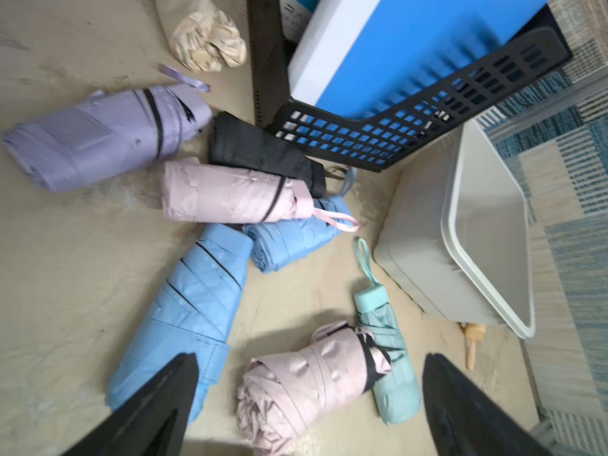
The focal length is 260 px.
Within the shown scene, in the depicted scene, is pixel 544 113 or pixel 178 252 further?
pixel 544 113

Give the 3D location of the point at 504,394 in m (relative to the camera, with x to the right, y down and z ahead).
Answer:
(0.420, 0.325, 0.525)

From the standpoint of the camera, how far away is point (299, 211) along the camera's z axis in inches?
11.30

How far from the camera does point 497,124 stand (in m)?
0.764

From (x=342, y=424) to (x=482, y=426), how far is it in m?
0.298

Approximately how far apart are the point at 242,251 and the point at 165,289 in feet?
0.243

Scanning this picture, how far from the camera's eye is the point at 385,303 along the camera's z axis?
368 mm

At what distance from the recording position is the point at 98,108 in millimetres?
223

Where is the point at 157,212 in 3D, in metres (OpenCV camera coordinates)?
(-0.148, -0.015, 0.263)

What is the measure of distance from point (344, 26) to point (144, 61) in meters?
0.228

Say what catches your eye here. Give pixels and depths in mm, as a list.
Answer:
- blue umbrella [196,300]: 228 mm

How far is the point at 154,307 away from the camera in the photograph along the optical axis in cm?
21.8

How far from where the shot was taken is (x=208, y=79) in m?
0.334

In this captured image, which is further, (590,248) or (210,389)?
(590,248)

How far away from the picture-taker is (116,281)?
0.232 metres

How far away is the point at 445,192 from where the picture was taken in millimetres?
344

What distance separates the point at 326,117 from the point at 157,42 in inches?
8.68

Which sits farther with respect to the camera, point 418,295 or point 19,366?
point 418,295
